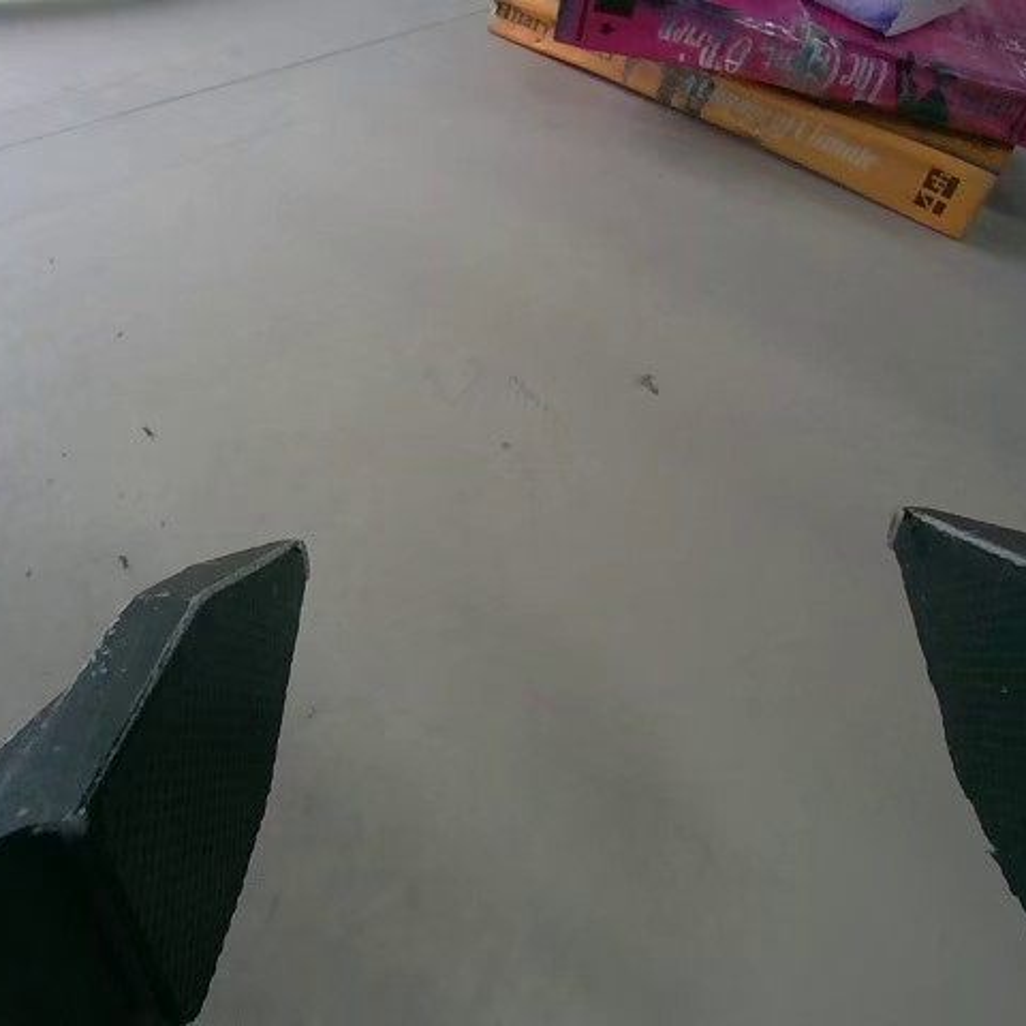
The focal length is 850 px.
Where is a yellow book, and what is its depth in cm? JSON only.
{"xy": [933, 176], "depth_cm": 32.5}
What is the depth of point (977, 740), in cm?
8.3
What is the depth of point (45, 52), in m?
0.29
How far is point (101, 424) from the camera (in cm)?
18.7
